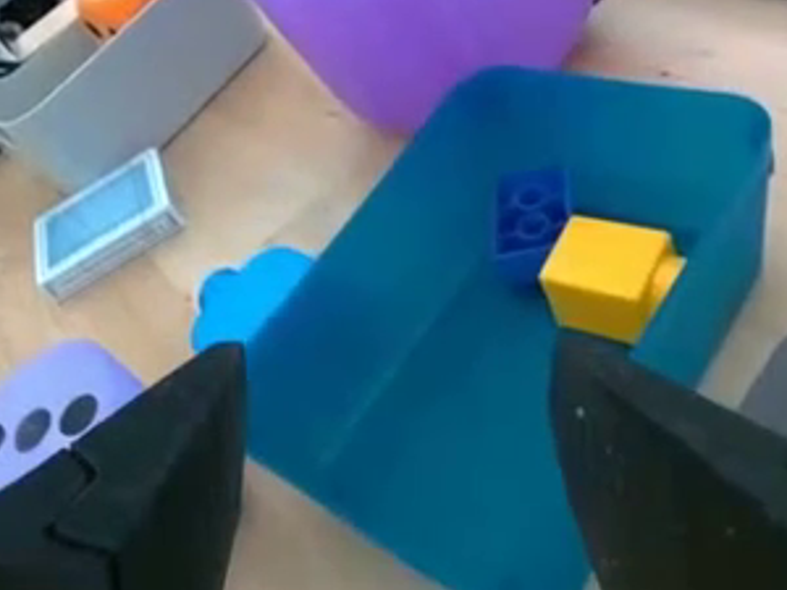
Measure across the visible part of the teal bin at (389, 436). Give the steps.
Real size ≈ 19.2 cm
Edge pixels: (374, 538), (632, 82)
Apparent size = √((632 - 374)² + (538 - 82)²) = 524 px
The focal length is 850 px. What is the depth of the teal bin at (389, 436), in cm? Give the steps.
Distance from the camera = focal length × real size / apparent size = 850 × 19.2 / 524 = 31.1 cm
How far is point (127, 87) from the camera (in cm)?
52.1
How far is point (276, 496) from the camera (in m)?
0.34
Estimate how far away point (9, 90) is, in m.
0.61
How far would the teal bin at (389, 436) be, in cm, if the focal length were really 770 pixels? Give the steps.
Distance from the camera = focal length × real size / apparent size = 770 × 19.2 / 524 = 28.2 cm
